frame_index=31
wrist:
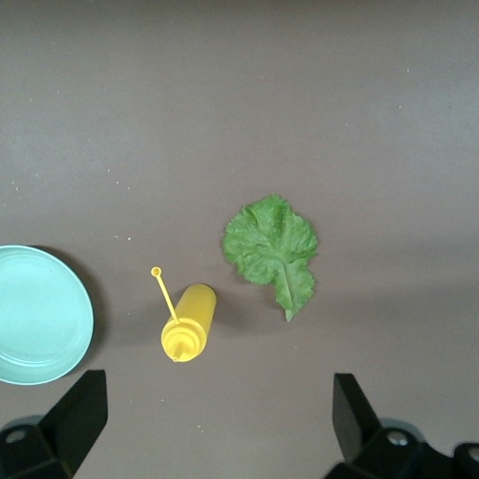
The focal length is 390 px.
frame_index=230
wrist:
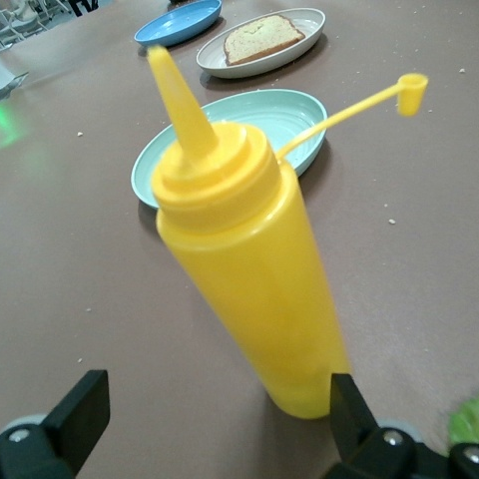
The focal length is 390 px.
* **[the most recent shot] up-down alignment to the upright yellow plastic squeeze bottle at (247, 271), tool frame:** 0.06 m up
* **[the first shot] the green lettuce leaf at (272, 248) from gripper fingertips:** 0.37 m
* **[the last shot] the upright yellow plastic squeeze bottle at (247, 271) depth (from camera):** 0.12 m
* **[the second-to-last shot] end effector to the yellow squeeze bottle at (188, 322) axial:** 0.24 m
